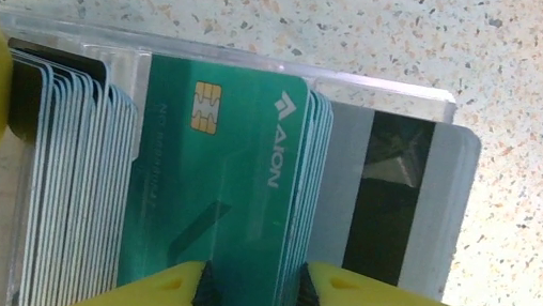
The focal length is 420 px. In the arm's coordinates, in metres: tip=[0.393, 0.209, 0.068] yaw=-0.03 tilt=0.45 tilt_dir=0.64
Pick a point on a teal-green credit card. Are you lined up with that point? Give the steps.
Teal-green credit card: pixel (215, 195)
Spot straight below the gripper: (254, 282)
Error right in the image ≈ -0.008 m
Error up in the image ≈ 0.020 m
Image right, in the arm's axes = (cos(yaw), sin(yaw)) = (cos(-0.03), sin(-0.03)) = (1.000, -0.030)
Image up, in the arm's axes = (-sin(yaw), cos(yaw)) = (0.030, 1.000)
Move = error right * image right + error up * image up = -0.008 * (1.000, -0.030) + 0.020 * (0.030, 1.000) = (-0.007, 0.020) m
Goal = tip + move = (0.393, 0.209) + (-0.007, 0.020) = (0.386, 0.229) m
Distance to move = sqrt((-0.007)^2 + 0.020^2) = 0.021 m
Lined up (within 0.02 m)? 0.021 >= 0.02, so no
